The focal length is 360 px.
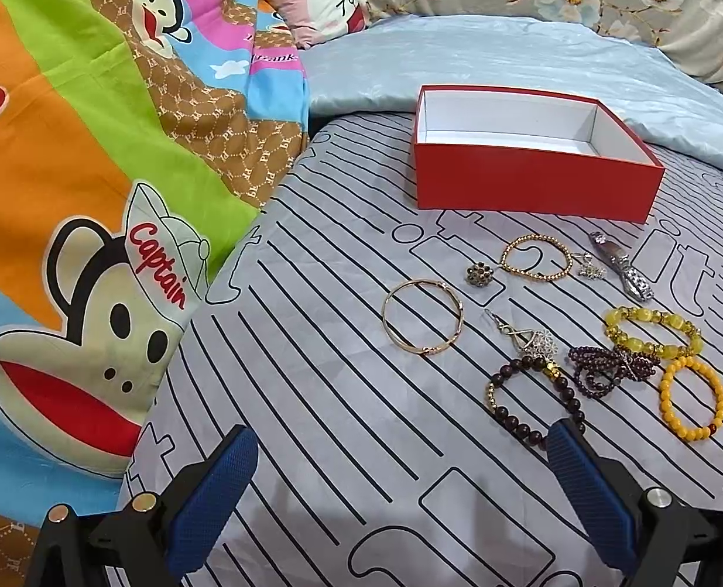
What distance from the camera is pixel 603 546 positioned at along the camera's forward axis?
0.06 metres

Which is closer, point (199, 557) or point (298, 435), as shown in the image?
point (199, 557)

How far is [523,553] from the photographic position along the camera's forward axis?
131 mm

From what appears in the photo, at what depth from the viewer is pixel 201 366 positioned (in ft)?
0.78

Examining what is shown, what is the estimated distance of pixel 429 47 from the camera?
0.63 meters

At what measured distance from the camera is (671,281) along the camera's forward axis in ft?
0.72

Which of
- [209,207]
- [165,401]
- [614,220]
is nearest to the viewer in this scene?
[165,401]

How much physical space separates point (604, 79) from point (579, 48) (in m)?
0.33

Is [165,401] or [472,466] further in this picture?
[165,401]

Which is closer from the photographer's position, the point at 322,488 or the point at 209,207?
the point at 322,488

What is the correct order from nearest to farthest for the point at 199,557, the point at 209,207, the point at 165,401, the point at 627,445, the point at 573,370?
the point at 199,557
the point at 627,445
the point at 573,370
the point at 165,401
the point at 209,207

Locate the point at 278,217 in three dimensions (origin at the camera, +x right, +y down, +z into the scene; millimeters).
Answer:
(-79, -72, 332)

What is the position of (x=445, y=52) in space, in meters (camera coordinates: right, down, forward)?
(0.153, -0.487, 0.591)

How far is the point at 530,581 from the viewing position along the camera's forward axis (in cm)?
11.9

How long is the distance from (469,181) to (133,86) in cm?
34.3

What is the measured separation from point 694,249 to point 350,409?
344mm

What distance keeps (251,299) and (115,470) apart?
17.2cm

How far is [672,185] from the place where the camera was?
0.30m

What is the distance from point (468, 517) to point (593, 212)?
0.27 m

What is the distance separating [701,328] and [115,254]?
0.45 m

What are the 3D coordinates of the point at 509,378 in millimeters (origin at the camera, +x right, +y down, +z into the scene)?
(88, 50, 199)

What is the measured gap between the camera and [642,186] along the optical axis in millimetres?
236

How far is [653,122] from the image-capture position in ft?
1.18
